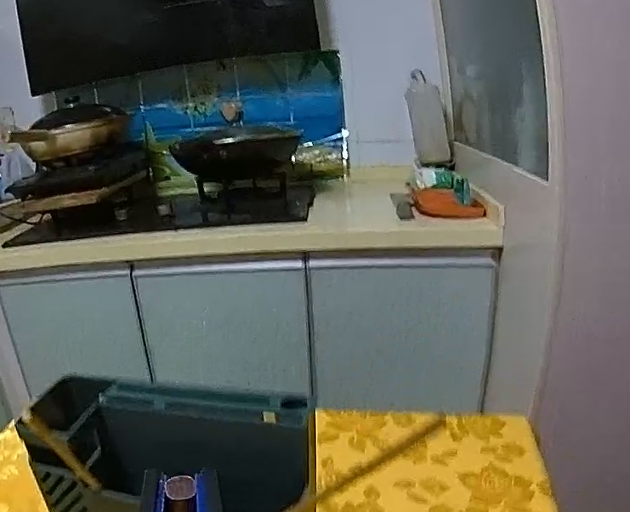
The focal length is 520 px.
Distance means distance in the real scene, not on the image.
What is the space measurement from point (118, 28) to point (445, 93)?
910mm

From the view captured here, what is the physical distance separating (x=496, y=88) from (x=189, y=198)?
819mm

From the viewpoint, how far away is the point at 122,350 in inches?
43.31

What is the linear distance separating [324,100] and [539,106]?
817 millimetres

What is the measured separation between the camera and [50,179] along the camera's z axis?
1134 millimetres

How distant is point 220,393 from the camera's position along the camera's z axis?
0.35 m

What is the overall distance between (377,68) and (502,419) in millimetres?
1118

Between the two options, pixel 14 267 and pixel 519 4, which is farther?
pixel 14 267

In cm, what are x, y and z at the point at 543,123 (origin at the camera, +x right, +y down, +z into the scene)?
(35.8, -21.2, 73.5)

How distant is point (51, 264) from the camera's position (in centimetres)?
104.8

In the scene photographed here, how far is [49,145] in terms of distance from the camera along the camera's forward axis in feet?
3.75

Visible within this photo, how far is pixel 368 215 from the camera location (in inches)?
43.50

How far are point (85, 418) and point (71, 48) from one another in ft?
4.33

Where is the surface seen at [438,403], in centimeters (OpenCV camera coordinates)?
(28.0, 30.7, 110.0)

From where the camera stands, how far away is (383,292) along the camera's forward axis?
103.1cm

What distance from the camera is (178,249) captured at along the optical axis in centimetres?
102.3

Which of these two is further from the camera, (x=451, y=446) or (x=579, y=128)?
(x=579, y=128)

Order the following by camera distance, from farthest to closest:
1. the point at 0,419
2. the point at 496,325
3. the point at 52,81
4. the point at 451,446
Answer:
the point at 52,81 → the point at 0,419 → the point at 496,325 → the point at 451,446

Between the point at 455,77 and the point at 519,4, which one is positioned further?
the point at 455,77

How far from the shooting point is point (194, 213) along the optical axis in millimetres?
1199

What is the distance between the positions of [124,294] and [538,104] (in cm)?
88.2

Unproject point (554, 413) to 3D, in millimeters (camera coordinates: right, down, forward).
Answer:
(411, 232, 779)

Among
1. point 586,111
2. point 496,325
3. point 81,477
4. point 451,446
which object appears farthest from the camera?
point 496,325
